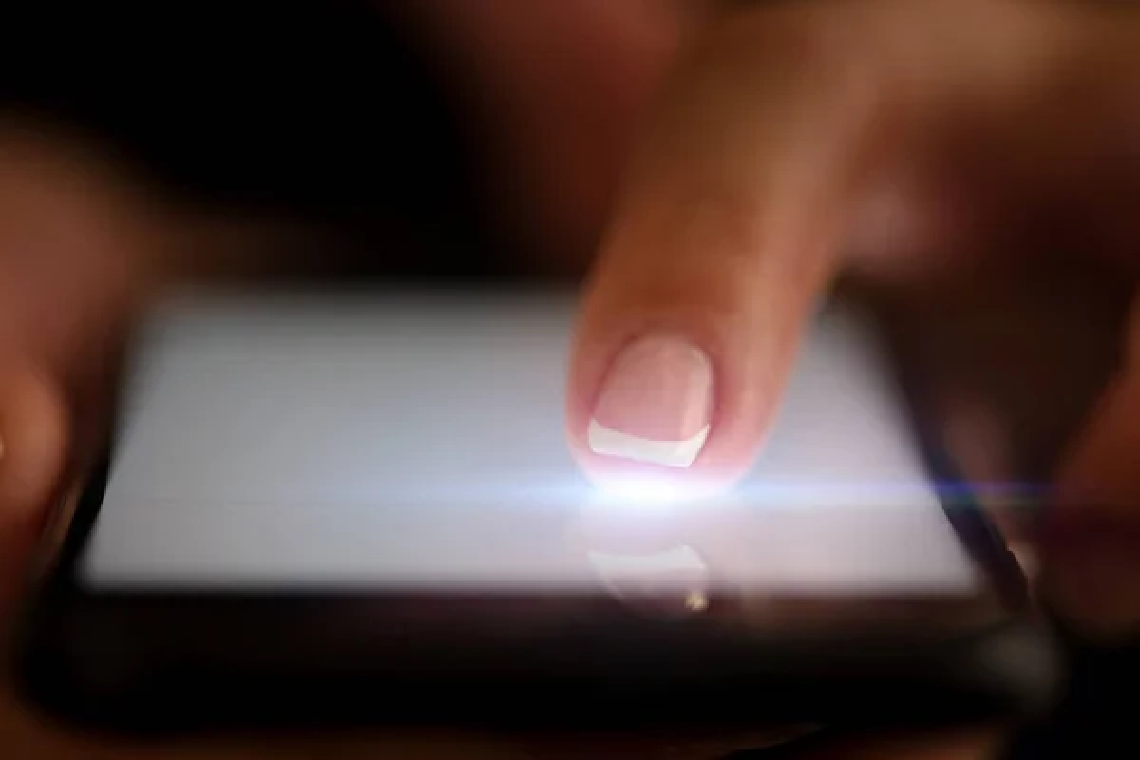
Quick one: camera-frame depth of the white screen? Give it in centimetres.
About 17.0 cm from the camera.
